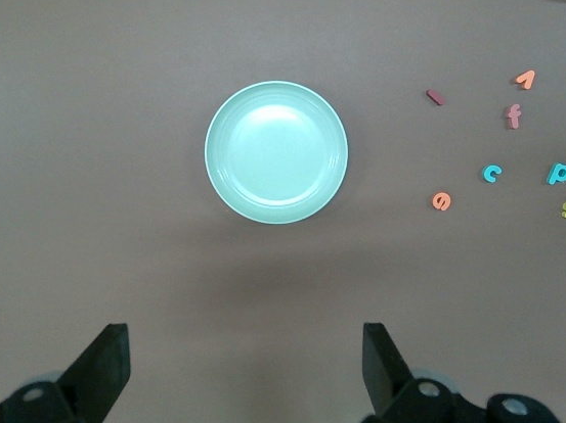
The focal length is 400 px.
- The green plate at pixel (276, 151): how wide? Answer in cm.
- 19.6 cm.
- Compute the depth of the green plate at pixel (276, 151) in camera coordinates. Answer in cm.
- 56.5 cm.
